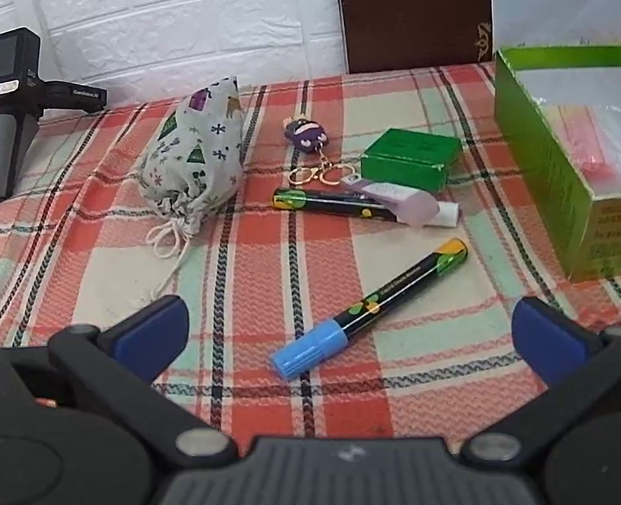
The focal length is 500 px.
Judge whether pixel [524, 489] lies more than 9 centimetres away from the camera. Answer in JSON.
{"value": false}
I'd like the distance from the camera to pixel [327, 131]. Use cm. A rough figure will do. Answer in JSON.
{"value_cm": 44}
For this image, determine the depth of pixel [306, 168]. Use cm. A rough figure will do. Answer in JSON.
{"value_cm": 41}
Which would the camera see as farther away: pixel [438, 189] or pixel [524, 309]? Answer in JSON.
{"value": "pixel [438, 189]"}
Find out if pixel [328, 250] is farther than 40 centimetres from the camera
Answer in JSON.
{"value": false}
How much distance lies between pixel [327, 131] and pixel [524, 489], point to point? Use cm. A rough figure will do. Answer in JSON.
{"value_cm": 42}
